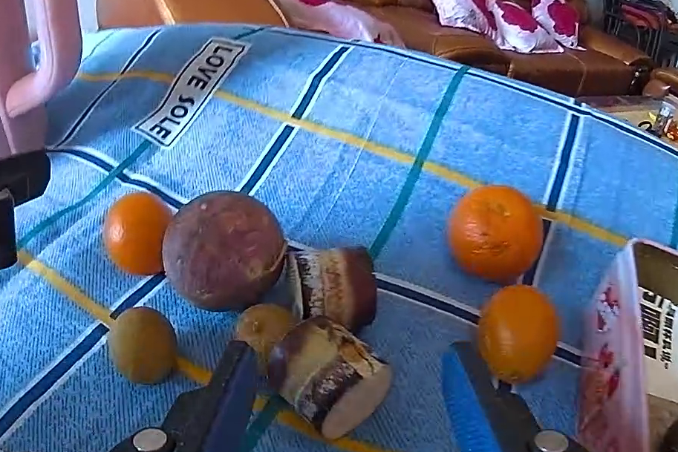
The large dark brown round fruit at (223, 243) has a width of 48 mm.
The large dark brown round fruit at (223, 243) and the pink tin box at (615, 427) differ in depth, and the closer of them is the pink tin box.
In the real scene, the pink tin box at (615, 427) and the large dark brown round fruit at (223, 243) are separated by 152 mm, point to point.
